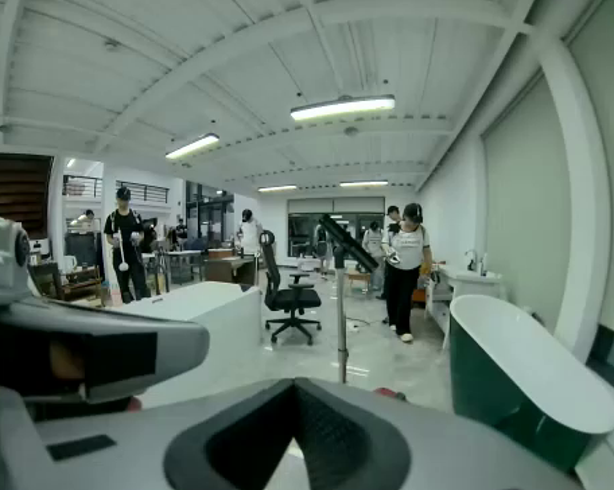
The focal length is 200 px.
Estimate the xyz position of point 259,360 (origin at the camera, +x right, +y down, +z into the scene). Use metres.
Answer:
(-0.410, 0.984, 1.540)

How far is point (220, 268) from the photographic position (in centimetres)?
272.2

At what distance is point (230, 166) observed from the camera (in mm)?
4770

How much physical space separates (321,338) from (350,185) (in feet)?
13.860

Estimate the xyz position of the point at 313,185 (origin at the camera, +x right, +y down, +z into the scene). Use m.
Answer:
(0.166, -1.601, 5.405)

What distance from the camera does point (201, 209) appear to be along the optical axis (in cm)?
512.9

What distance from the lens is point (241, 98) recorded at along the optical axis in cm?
234.2

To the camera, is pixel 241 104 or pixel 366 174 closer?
pixel 241 104

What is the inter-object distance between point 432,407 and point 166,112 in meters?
4.286

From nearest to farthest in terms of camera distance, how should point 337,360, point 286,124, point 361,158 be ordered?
point 337,360
point 286,124
point 361,158

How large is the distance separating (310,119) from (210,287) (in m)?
2.769

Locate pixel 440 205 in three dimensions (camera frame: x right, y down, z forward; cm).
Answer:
(262.7, -84.2, 366.1)

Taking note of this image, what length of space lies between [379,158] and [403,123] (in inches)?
65.44

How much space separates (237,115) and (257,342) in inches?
120.47

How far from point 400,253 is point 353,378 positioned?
1349 millimetres

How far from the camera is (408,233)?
204.3 cm

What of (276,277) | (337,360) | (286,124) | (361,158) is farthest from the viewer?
(361,158)

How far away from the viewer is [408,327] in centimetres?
202.2

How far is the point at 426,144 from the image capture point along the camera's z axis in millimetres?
3454

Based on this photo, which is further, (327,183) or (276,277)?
(327,183)

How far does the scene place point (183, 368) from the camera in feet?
0.264

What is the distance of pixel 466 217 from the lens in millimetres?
2518

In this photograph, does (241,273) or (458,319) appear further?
(241,273)
